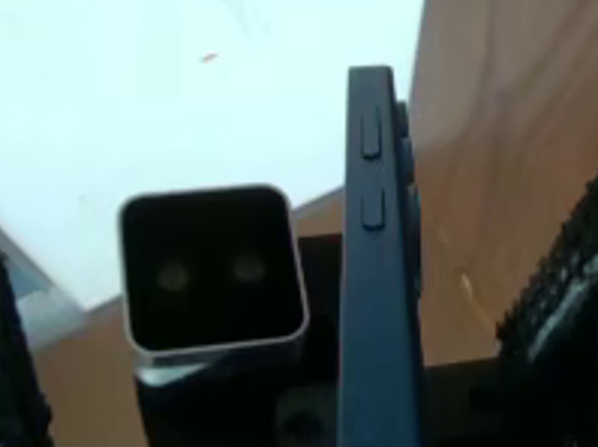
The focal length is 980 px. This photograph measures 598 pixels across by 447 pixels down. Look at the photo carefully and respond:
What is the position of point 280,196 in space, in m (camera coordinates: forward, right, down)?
(0.239, -0.004, -0.006)

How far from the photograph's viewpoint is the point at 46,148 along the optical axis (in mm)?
658

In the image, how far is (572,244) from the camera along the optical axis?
163 millimetres

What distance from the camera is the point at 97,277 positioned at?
0.888m

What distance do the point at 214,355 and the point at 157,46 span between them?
0.422 metres

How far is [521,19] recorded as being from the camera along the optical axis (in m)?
0.579

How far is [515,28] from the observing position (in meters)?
0.595

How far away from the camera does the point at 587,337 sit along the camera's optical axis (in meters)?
0.169

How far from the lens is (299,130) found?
2.677 ft

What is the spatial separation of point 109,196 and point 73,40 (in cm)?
21.6

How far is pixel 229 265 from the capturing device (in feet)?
0.752

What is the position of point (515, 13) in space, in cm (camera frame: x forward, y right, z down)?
(58.4, 13.1, -12.6)

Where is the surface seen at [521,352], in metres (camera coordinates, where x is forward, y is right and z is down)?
(0.190, 0.044, 0.026)

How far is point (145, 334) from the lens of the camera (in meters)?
0.219

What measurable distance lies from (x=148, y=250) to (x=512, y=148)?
50.4 centimetres

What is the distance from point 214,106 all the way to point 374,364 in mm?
629

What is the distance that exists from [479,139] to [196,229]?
1.790ft
